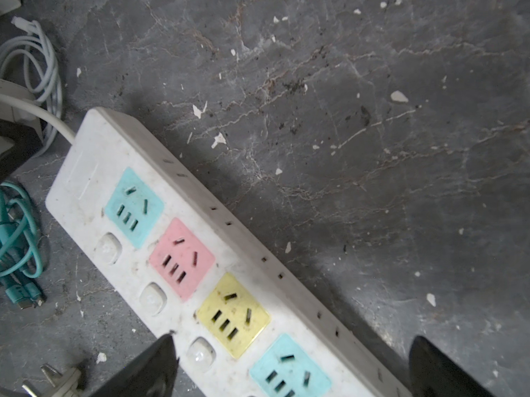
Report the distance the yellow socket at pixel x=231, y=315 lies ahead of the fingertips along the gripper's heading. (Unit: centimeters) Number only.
2.8

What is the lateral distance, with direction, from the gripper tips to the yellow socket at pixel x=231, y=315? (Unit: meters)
left: 0.035

